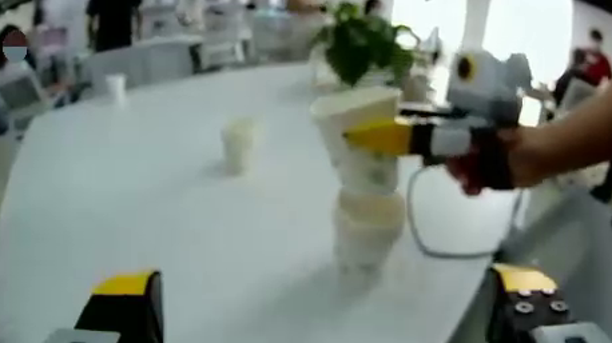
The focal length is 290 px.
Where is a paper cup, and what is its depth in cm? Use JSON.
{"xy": [369, 220], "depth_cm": 26.1}
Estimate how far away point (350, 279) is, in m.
0.319
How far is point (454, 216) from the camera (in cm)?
43.5
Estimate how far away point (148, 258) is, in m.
0.309
